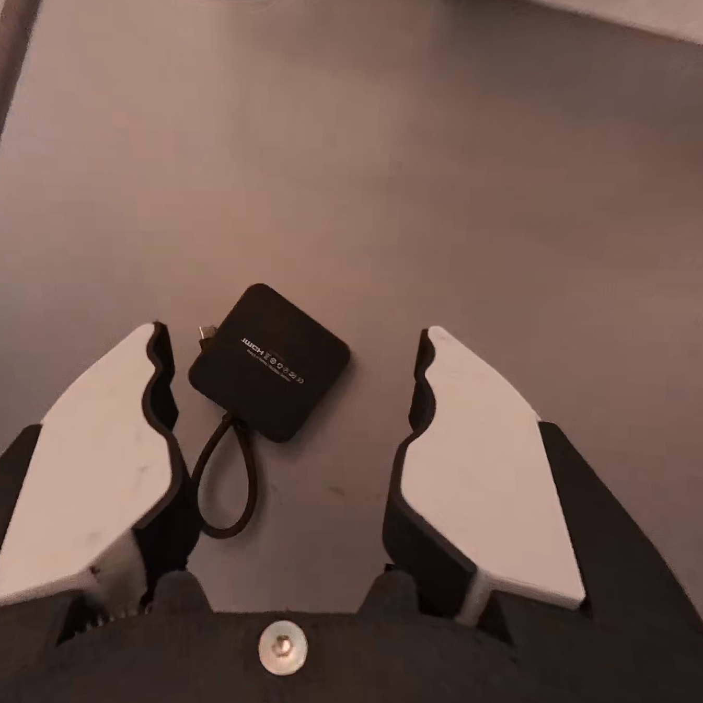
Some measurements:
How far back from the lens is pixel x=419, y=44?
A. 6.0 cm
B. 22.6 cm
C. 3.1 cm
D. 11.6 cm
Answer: B
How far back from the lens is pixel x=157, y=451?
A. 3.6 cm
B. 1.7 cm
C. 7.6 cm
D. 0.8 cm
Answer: C
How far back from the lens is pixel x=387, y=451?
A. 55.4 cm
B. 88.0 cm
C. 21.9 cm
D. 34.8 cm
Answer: C
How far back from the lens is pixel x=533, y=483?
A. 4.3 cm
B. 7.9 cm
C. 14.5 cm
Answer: B
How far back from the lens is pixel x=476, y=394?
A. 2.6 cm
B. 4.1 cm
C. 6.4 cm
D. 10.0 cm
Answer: D
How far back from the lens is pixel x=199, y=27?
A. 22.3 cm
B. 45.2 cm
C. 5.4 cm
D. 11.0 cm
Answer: A
